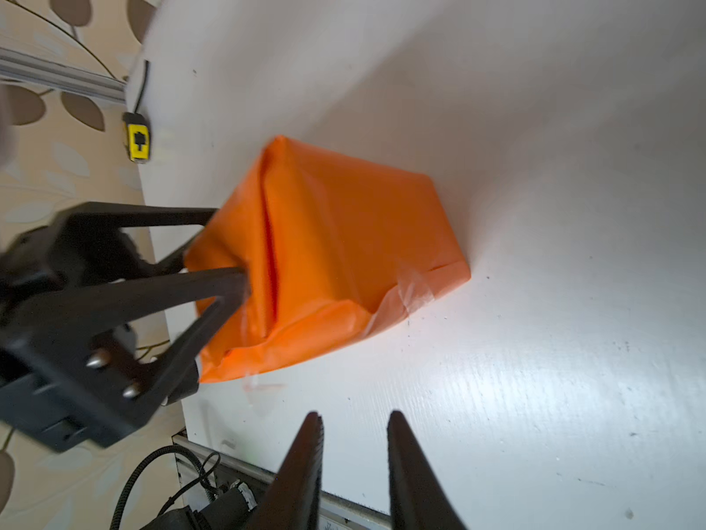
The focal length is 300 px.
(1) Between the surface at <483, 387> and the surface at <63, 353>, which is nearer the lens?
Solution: the surface at <63, 353>
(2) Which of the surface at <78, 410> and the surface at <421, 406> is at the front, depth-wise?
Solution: the surface at <78, 410>
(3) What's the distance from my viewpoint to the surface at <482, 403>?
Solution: 21.3 cm
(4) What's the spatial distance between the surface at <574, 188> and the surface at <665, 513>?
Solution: 16.7 cm
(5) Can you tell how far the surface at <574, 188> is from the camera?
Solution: 16.9 cm
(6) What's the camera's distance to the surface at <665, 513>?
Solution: 15.9 cm
